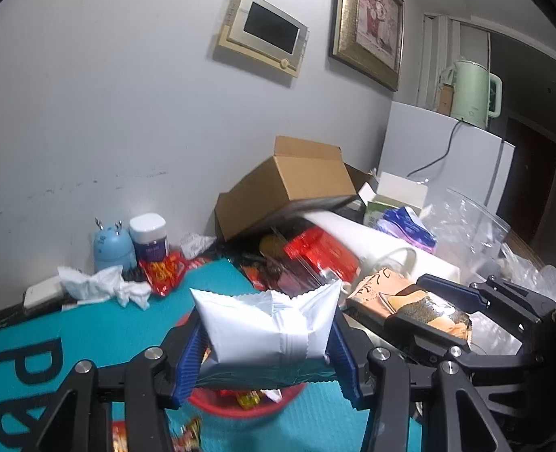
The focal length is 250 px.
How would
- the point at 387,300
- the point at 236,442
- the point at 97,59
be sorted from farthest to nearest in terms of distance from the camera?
the point at 97,59 > the point at 236,442 > the point at 387,300

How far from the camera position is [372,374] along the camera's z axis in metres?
0.068

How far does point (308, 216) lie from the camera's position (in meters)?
0.471

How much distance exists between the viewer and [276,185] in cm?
42.8

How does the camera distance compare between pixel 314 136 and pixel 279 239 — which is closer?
pixel 279 239

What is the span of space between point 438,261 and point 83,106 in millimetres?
650

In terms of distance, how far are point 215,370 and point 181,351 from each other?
0.062 ft

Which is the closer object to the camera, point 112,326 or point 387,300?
point 387,300

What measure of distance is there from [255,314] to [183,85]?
47.3cm

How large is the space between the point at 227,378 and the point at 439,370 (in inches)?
3.32

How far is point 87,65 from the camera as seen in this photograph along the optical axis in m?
0.257

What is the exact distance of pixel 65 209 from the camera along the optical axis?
33.0 centimetres

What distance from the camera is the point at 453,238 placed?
45.8 cm

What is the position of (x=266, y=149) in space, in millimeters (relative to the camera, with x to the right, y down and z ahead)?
(-29, -196, 617)

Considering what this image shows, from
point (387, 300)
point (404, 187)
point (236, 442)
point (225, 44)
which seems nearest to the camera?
point (387, 300)

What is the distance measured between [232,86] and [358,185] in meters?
0.394

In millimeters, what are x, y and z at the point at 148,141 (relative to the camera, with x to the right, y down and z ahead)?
(-243, -164, 407)

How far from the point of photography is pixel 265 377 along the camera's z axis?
0.305 ft

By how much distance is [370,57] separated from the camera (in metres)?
0.681

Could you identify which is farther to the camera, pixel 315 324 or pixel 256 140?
pixel 256 140

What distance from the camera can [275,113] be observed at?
1.930 feet

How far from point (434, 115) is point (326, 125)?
0.428 m

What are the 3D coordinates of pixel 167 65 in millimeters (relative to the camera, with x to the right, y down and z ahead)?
(-201, -306, 362)
